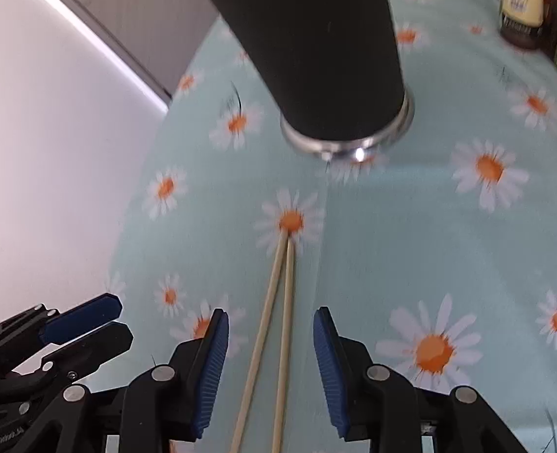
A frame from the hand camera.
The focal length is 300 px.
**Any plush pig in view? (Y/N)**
N.

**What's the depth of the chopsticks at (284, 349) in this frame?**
18.0 cm.

